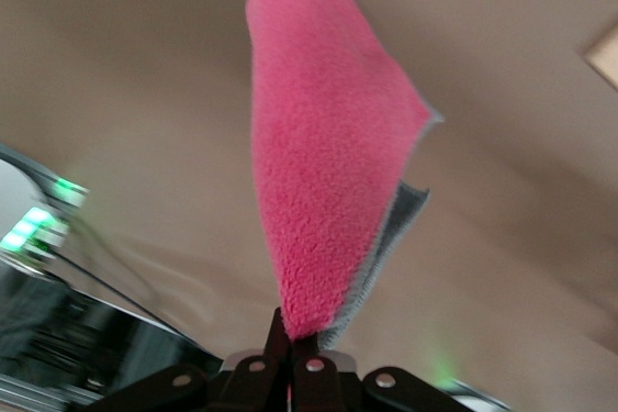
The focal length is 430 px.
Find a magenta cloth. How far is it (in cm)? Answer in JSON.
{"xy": [339, 118], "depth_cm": 16.2}
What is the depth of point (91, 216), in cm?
69.8
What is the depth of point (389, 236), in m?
0.157
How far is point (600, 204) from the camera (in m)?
0.626
